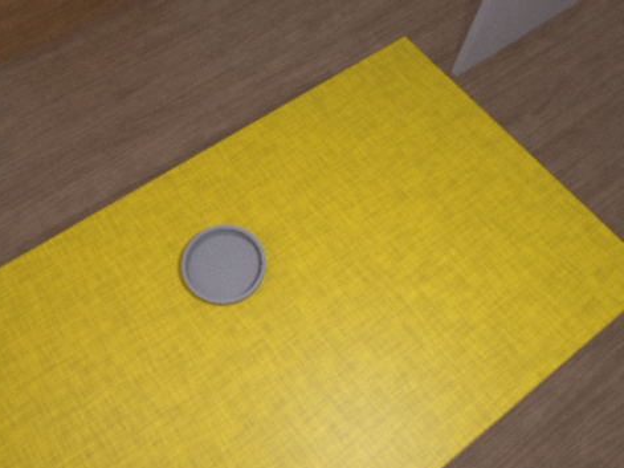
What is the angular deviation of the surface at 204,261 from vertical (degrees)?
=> 90
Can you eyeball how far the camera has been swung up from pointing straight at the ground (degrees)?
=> 25
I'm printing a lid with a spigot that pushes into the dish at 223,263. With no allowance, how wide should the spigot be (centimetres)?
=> 10
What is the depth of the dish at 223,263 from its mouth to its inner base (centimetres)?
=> 2
